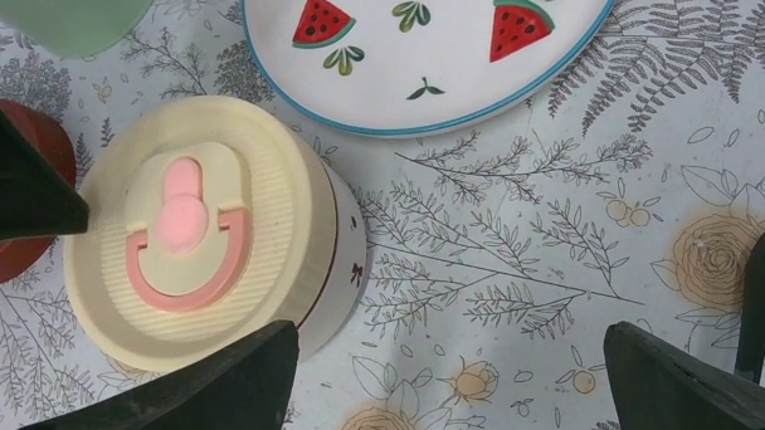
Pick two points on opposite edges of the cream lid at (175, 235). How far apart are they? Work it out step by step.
Real size ≈ 11.8 cm
Opposite edges: (65, 276), (327, 179)
Size in pixels = √((327 - 65)² + (276 - 179)²) = 279 px
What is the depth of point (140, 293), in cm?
21.6
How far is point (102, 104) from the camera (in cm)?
33.1
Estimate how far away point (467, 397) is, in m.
0.240
